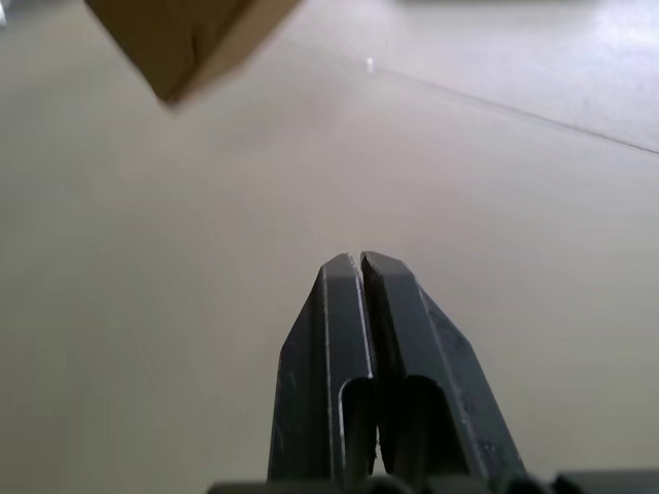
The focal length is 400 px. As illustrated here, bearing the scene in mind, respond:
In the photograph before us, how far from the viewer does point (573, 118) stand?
232mm

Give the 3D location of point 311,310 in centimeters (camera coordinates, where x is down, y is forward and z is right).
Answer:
(1.1, 7.2, -0.3)

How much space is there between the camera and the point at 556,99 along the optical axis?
24.6 cm

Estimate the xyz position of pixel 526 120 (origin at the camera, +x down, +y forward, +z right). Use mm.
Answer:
(-76, 240, 119)

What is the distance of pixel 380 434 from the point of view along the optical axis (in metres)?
0.066

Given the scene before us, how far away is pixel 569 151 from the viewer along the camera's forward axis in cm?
21.5

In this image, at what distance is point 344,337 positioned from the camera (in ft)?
0.214

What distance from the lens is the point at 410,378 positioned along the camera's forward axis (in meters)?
0.061

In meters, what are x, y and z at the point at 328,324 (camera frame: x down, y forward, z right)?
(0.013, 0.067, 0.000)

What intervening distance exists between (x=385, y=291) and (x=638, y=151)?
210mm

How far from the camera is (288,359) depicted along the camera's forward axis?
0.212 ft

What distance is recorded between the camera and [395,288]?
0.073 metres

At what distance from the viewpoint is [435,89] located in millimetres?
289
